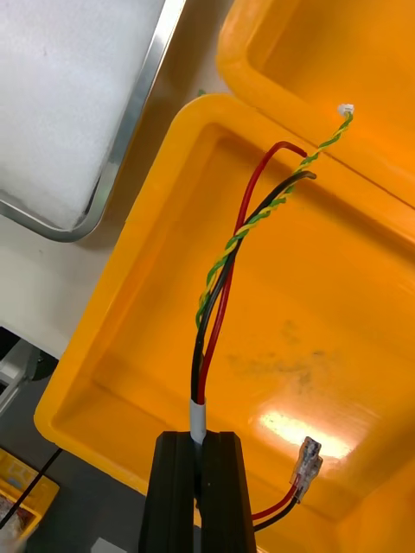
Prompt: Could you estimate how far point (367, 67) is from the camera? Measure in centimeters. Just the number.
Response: 21.7

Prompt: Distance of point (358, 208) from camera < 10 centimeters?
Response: No

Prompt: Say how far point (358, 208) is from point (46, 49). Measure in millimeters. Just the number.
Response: 239

